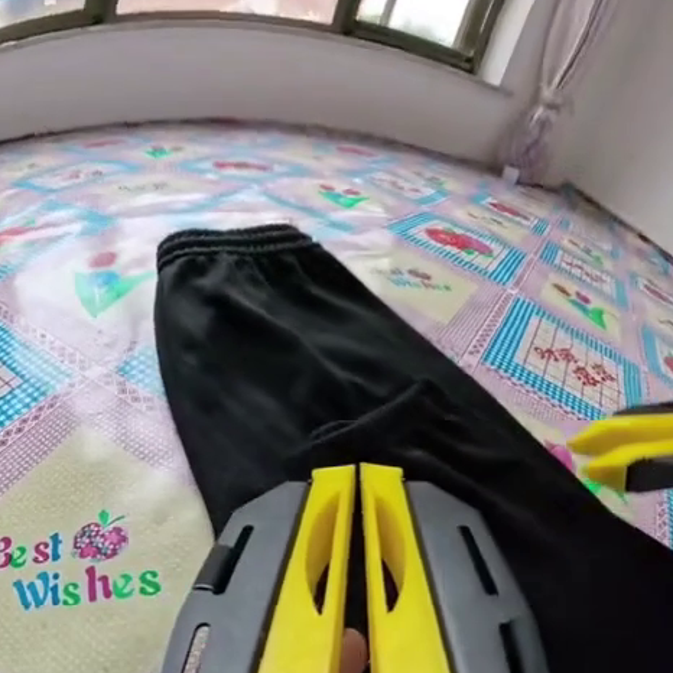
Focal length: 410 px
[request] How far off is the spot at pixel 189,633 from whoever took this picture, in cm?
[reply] 6.1 centimeters.
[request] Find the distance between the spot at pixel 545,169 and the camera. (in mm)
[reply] 1631 millimeters.
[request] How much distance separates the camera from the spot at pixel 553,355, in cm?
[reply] 41.9 centimeters.
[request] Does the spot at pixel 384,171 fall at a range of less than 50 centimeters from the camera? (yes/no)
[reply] No.
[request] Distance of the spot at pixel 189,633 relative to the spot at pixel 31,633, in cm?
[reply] 16.1 centimeters.
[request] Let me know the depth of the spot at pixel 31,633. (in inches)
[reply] 5.1 inches.
